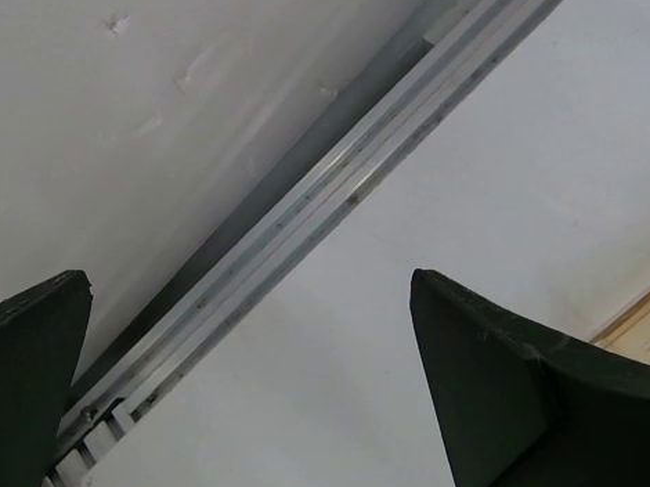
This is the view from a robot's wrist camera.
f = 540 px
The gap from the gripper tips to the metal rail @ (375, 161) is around 9.6 inches.
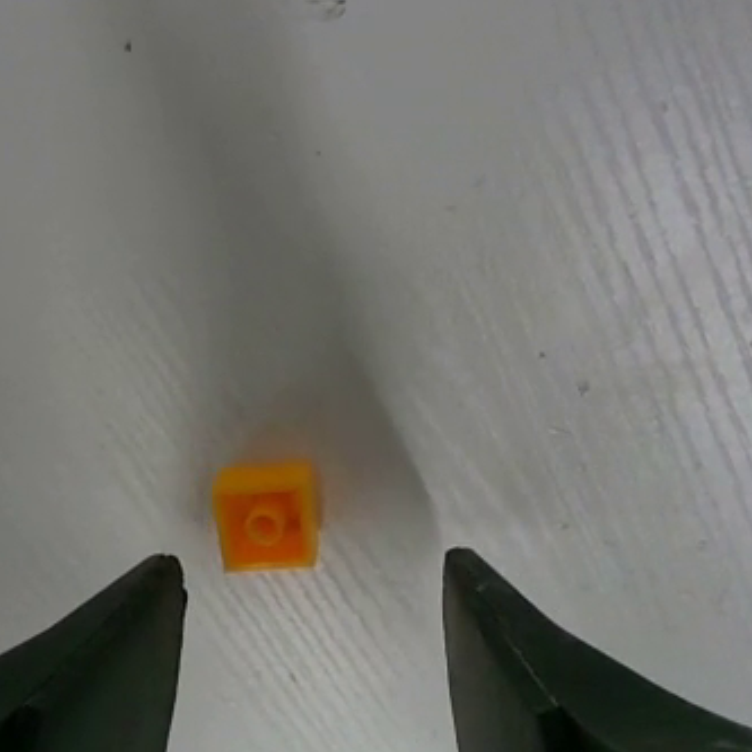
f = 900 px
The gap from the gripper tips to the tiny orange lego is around 0.5 inches.
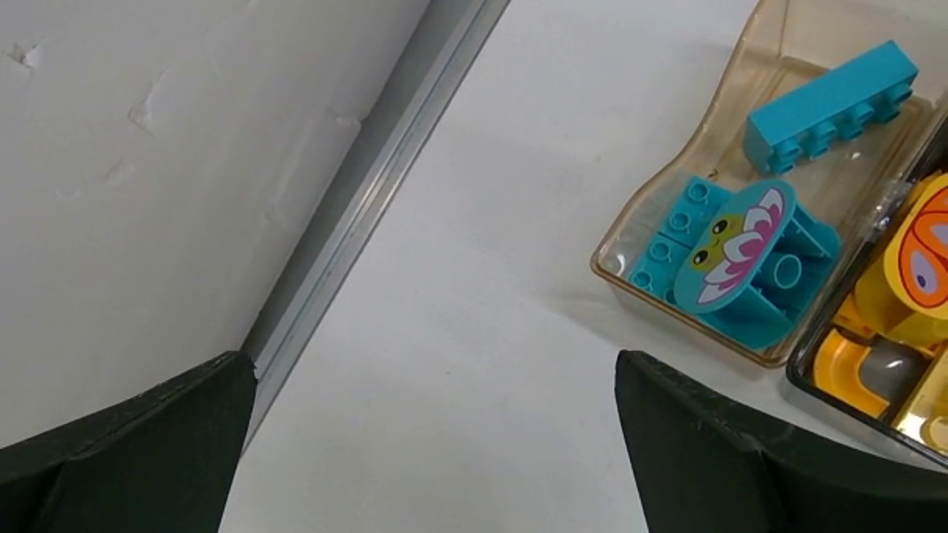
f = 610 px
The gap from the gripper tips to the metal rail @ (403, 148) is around 10.7 inches.
